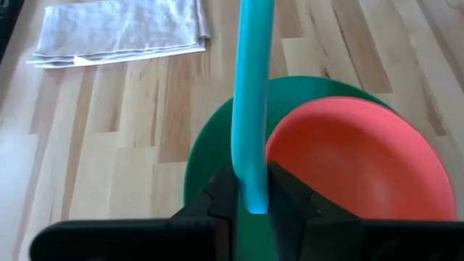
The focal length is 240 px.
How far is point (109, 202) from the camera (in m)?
0.260
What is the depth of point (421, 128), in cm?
28.5
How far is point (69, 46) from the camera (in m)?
0.334
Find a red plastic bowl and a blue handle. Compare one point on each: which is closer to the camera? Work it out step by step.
Red plastic bowl: at (342, 142), depth ≈ 25.5 cm
Blue handle: at (247, 167), depth ≈ 8.8 cm
Depths: 8.8 < 25.5
Closer: blue handle
